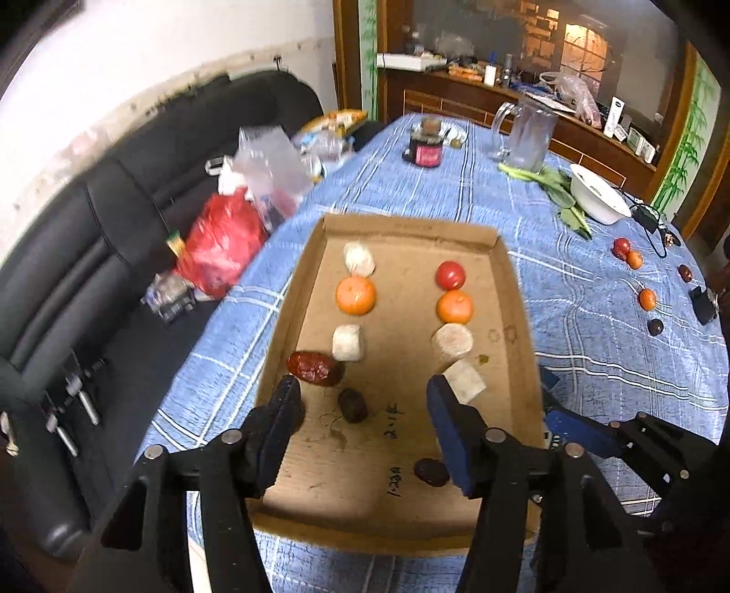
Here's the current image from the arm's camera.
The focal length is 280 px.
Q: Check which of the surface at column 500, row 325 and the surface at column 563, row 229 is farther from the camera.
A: the surface at column 563, row 229
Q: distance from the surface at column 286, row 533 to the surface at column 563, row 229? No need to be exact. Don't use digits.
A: forty-eight centimetres
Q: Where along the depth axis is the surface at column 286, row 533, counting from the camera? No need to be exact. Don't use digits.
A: thirteen centimetres
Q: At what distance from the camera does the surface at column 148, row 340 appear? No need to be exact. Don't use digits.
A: sixty-three centimetres
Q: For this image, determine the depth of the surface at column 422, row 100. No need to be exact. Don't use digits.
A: ninety-two centimetres
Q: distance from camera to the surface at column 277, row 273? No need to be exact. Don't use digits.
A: twenty-nine centimetres
